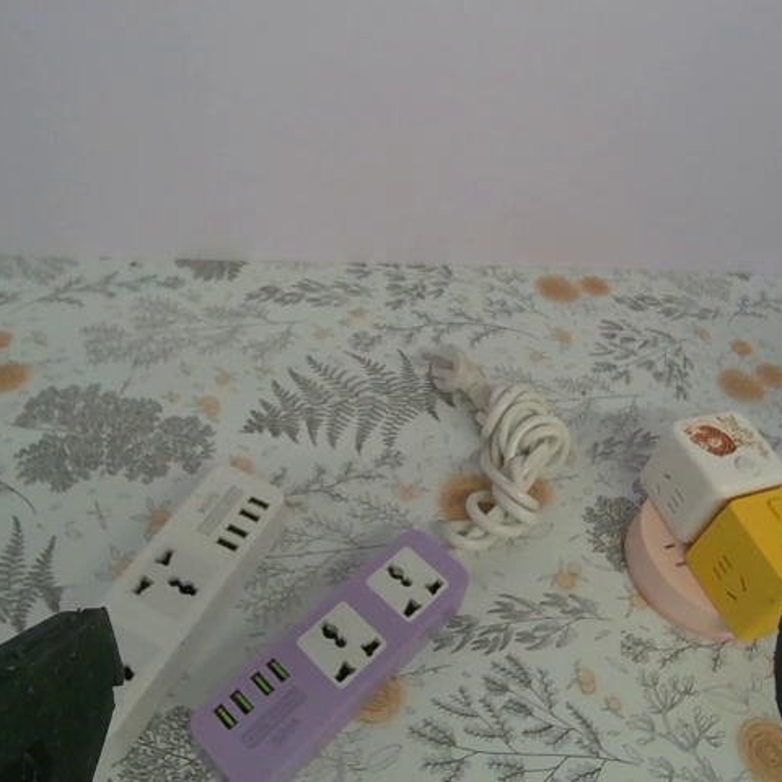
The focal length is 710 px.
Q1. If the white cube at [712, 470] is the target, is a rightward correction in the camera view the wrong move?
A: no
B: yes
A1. A

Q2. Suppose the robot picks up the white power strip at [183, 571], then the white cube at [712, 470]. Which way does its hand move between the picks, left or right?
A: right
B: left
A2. A

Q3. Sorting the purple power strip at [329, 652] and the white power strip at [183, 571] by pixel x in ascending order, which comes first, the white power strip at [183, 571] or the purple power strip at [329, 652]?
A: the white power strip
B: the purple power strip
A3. A

